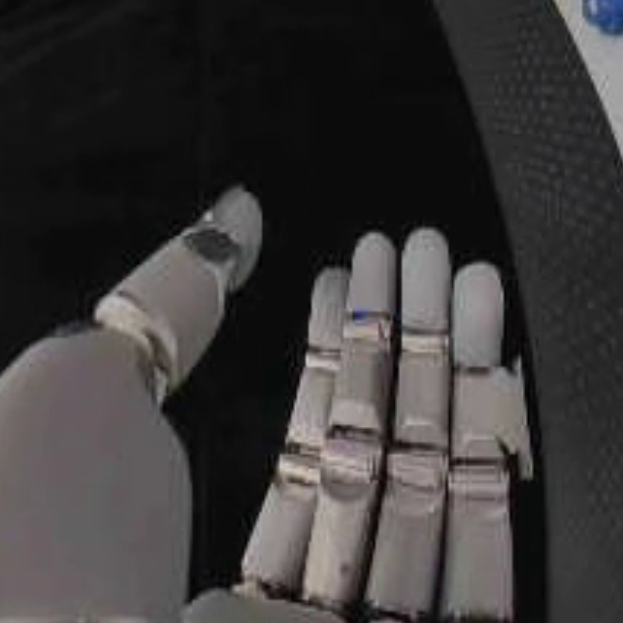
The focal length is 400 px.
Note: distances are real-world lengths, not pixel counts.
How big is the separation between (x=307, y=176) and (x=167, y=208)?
0.872ft

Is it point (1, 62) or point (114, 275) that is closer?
point (114, 275)

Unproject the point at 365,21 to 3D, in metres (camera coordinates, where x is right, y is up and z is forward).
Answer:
(0.134, 0.496, 0.794)

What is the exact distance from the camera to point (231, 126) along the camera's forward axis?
0.75 meters

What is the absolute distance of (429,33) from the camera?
0.77 m

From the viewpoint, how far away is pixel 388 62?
758 millimetres

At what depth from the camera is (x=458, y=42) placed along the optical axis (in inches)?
13.80

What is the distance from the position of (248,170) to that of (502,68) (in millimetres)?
511

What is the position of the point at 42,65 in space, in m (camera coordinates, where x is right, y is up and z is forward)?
(-0.728, 0.597, 0.896)

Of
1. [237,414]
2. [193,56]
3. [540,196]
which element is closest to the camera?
[540,196]

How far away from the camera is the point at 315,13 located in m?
0.81

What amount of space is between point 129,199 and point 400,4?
67.5 cm

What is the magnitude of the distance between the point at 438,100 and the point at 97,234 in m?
0.70

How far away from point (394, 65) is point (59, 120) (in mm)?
780

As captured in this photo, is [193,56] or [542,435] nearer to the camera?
[542,435]

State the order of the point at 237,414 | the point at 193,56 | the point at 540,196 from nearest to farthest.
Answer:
1. the point at 540,196
2. the point at 237,414
3. the point at 193,56

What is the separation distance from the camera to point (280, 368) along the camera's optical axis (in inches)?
24.13

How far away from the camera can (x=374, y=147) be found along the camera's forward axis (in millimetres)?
708

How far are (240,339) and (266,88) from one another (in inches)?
16.51

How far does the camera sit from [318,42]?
0.79 m

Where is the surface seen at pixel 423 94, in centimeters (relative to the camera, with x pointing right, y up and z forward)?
(22.3, 33.0, 72.9)

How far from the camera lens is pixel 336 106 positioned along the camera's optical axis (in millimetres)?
739

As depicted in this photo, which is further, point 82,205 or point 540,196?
point 82,205
